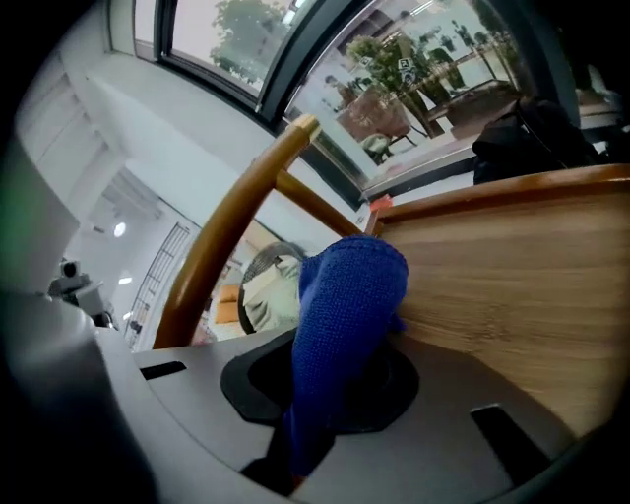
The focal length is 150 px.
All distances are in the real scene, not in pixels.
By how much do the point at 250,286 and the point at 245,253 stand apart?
848 millimetres

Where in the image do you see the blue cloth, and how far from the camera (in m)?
(349,295), 0.056 m

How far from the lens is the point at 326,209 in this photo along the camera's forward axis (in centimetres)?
13.7

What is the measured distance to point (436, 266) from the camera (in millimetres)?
92

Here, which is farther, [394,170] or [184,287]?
[394,170]

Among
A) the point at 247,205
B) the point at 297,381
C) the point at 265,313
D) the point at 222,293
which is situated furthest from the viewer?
the point at 222,293

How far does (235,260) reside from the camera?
1.487 meters

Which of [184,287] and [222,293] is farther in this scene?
[222,293]

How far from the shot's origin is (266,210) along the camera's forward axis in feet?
2.082

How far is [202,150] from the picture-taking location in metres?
0.396

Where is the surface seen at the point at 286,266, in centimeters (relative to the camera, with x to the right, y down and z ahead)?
(-18.8, 7.8, 77.9)

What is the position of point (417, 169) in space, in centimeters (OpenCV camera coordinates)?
(38.6, -33.1, 49.8)

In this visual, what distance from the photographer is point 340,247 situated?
0.066 meters

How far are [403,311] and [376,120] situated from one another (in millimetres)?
1800

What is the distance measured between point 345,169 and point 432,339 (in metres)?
0.802

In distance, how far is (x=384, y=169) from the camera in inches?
31.65

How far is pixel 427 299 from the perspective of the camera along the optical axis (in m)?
0.087

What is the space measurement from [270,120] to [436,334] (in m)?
0.810
